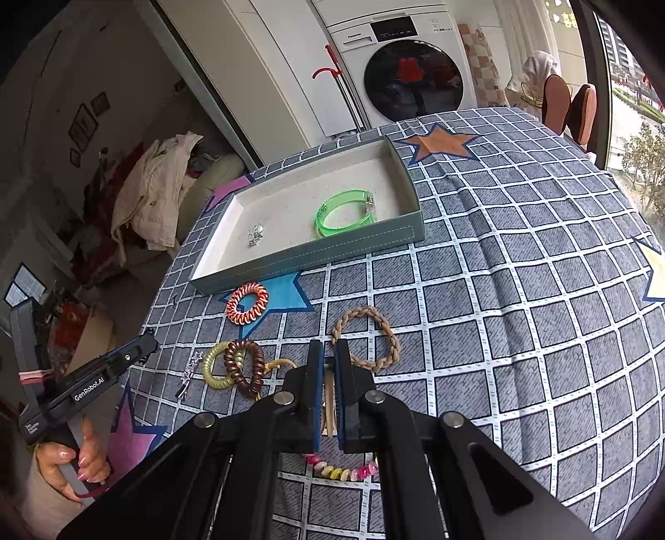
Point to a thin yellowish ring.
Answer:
(328,399)

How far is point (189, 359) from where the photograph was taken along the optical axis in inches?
10.54

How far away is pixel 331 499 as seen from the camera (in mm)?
129

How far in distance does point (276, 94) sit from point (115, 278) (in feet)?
8.927

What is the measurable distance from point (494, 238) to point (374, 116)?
121.6cm

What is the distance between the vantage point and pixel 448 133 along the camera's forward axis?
34.6 cm

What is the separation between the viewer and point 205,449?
1.98 inches

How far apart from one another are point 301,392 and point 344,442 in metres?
0.024

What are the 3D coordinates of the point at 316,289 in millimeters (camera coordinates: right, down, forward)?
(-8, 6, 252)

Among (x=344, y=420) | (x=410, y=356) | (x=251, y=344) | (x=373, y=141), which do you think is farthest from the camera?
(x=373, y=141)

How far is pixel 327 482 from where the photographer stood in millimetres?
139

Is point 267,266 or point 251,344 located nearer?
point 251,344

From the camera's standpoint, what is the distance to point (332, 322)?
0.222 metres

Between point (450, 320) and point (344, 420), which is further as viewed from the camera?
point (450, 320)

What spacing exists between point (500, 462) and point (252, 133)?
1284 millimetres

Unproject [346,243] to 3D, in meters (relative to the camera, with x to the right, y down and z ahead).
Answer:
(0.020, -0.039, 0.241)

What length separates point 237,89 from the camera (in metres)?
0.825

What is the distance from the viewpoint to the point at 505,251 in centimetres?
18.4
